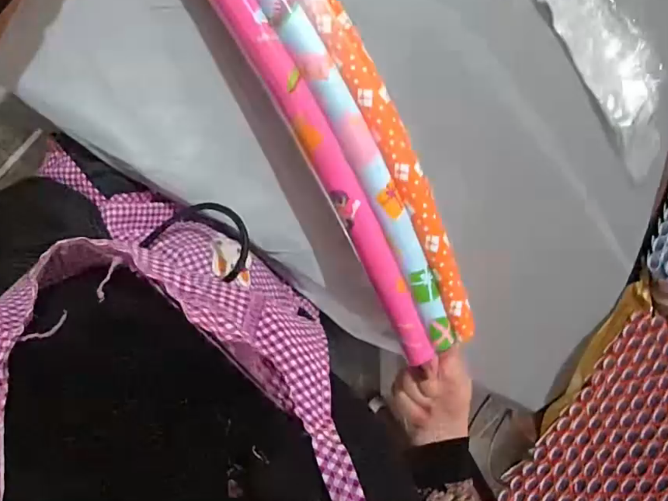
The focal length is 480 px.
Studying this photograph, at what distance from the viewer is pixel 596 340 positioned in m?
0.659

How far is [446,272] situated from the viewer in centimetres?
40.4

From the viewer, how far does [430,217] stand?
389mm

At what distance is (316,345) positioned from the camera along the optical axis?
0.300 metres

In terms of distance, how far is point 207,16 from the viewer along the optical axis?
0.343 meters

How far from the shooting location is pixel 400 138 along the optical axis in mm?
371

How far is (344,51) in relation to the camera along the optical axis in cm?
34.8

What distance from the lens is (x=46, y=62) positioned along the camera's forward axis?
0.322 meters
